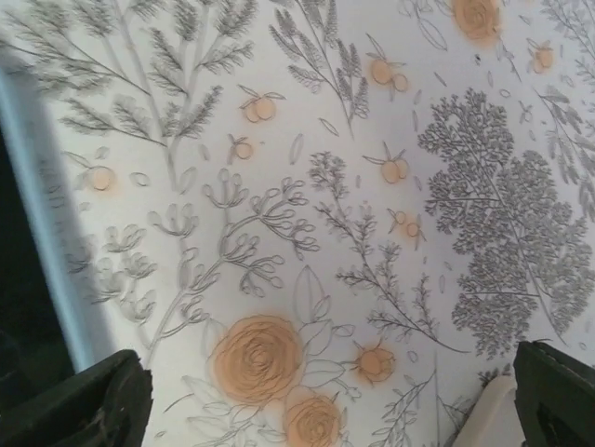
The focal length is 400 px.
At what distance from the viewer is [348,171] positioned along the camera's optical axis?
183mm

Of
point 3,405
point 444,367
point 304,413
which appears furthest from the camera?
point 444,367

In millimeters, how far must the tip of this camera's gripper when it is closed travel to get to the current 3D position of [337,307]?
88

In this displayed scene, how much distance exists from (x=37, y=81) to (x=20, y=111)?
12 millimetres

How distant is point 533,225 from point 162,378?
203 millimetres

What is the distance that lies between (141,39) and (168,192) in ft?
0.195

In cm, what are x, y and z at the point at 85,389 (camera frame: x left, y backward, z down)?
(4.0, -7.7, 3.1)

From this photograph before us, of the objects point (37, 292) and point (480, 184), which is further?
point (480, 184)

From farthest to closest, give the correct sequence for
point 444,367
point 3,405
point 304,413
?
point 444,367 > point 304,413 > point 3,405

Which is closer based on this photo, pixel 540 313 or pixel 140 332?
pixel 140 332

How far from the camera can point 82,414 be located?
0.076 metres

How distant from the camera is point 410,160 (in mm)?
192

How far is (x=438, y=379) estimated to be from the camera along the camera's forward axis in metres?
0.198

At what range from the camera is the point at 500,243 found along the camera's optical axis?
0.208 m

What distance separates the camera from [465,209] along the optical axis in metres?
0.202

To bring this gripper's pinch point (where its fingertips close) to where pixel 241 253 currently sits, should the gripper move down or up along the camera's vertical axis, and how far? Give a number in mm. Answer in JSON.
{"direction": "up", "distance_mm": 22}

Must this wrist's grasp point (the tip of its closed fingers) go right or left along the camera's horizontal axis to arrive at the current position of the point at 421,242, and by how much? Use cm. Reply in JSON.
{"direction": "right", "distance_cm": 5.3}

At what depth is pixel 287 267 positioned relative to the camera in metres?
0.175

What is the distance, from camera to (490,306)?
0.679ft

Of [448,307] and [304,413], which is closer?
[304,413]

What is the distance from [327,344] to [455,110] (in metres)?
0.132

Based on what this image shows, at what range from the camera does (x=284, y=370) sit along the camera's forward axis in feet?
0.575

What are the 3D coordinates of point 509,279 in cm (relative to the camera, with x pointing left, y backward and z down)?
(-11.6, -21.0, 3.1)

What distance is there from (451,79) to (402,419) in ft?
0.565

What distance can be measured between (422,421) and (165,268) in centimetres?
14.5

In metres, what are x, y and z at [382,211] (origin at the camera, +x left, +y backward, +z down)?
(-0.041, -0.188, -0.005)

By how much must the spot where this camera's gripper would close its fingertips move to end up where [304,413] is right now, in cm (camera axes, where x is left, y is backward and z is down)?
(0.6, -8.3, 5.0)
